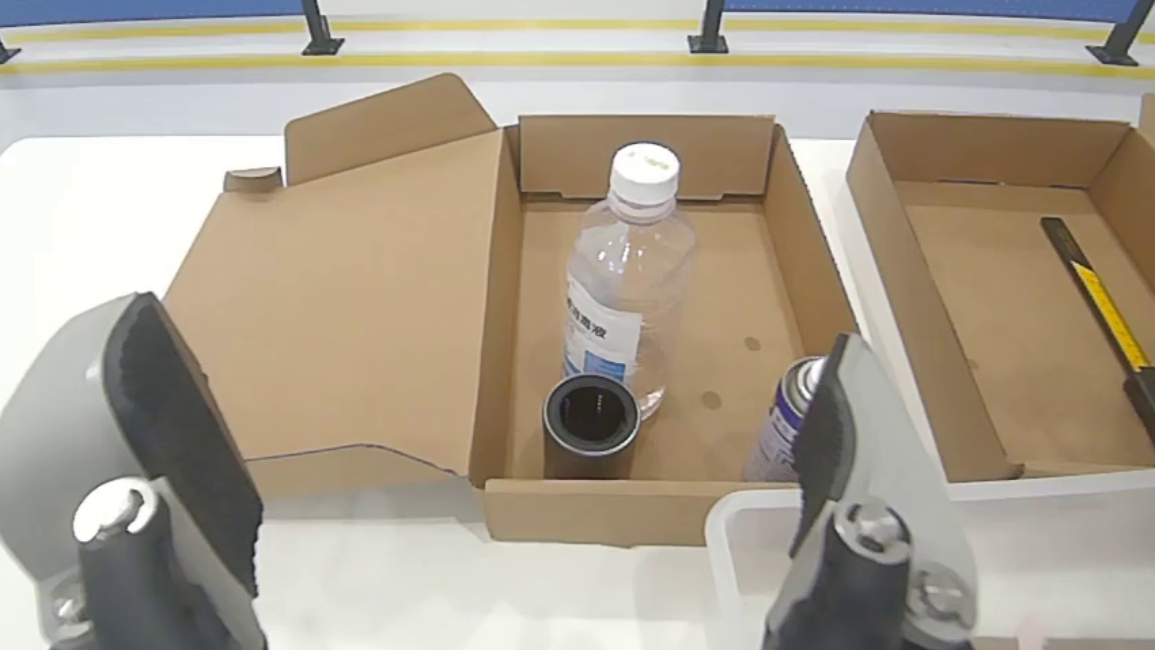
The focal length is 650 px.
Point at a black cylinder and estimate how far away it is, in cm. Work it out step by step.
Position in the image: (590, 411)
Opposite edges: (591, 374), (591, 477)
Apparent size = 477 − 374 = 103 px
Physical size ≈ 5.4 cm
Depth = focal length × physical size / apparent size = 650 × 5.4 / 103 = 34.1 cm
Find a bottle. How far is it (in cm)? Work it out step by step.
Position in the image: (632, 261)
Opposite edges: (568, 262), (686, 290)
Apparent size = √((686 − 568)² + (290 − 262)²) = 121 px
Physical size ≈ 6.0 cm
Depth = focal length × physical size / apparent size = 650 × 6.0 / 121 = 32.2 cm
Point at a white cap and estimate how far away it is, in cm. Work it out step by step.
Position in the image: (644, 172)
Opposite edges: (642, 219), (647, 143)
Apparent size = √((647 − 642)² + (219 − 143)²) = 76 px
Physical size ≈ 3.4 cm
Depth = focal length × physical size / apparent size = 650 × 3.4 / 76 = 29.1 cm
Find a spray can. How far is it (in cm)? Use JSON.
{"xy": [771, 461], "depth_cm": 34.0}
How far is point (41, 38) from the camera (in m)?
2.71
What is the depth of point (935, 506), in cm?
8.6
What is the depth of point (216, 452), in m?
0.11
